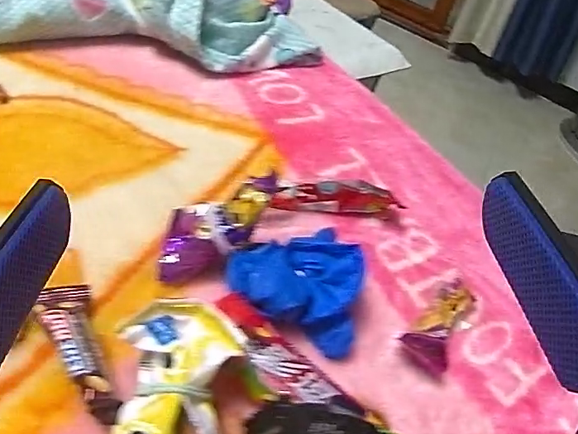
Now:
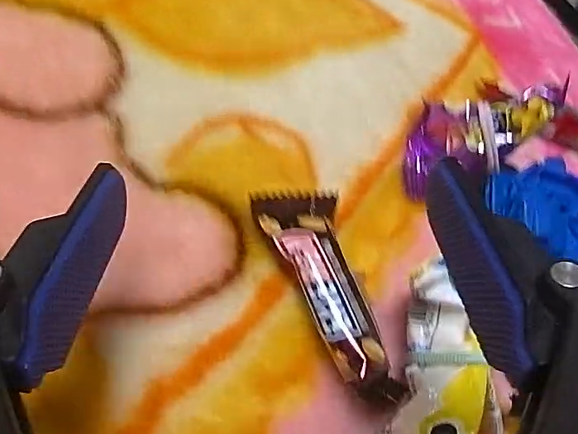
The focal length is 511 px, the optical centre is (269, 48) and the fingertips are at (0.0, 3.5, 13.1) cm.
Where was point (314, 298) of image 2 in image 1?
[60, 350]
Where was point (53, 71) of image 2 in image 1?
out of view
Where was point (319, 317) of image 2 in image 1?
[63, 363]
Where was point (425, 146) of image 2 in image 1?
[180, 242]
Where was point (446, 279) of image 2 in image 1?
[146, 334]
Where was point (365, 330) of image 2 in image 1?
[91, 370]
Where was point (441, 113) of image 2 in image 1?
[189, 216]
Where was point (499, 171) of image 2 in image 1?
[237, 253]
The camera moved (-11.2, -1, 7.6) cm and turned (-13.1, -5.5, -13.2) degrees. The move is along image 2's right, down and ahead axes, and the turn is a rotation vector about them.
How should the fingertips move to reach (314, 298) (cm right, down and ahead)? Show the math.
Same point in image 1: (60, 350)
Lens distortion: too large to triangulate
Depth ≈ 14.4 cm
Right of the camera ≈ 1.4 cm
Down from the camera ≈ 7.7 cm
Offset = (right, down, depth) - fingertips = (1.4, 7.7, 14.4) - (0.0, 3.5, 13.1) = (1.4, 4.2, 1.3) cm
If I closed now, would that point be between the fingertips? no
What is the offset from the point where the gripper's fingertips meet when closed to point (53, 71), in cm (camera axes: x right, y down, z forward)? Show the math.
Same point in image 1: out of view, so can't triangulate
Depth ≈ 17.7 cm
Right of the camera ≈ -8.0 cm
Down from the camera ≈ 0.9 cm
Offset = (right, down, depth) - fingertips = (-8.0, 0.9, 17.7) - (0.0, 3.5, 13.1) = (-8.0, -2.6, 4.6) cm
If I closed now, would that point be between the fingertips? no
